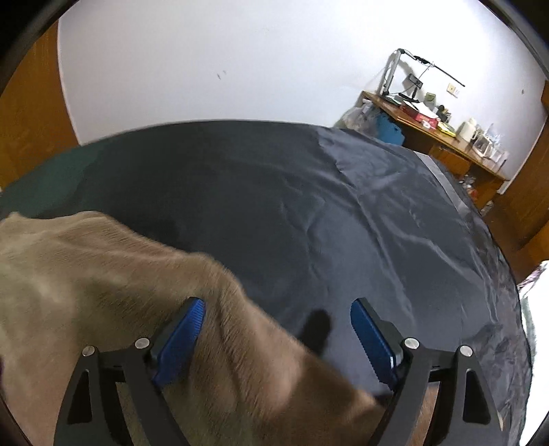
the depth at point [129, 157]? 22.1 centimeters.
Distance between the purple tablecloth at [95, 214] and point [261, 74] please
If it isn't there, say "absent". absent
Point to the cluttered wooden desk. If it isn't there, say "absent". [443, 136]
